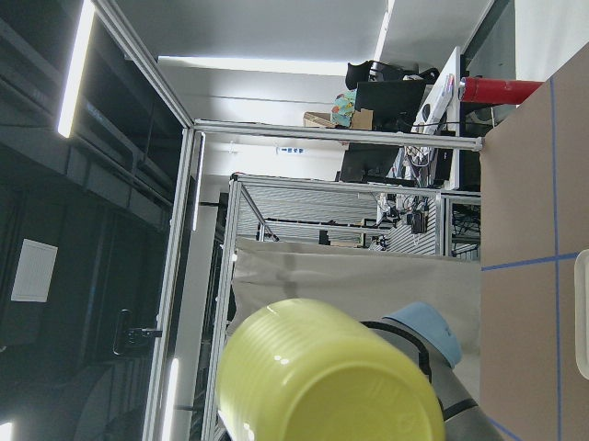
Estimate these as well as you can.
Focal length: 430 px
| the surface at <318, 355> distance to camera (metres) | 0.151 |
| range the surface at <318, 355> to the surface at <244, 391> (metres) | 0.041 |
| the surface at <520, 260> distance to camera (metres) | 1.008 |
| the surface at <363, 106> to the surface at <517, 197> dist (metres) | 1.188 |
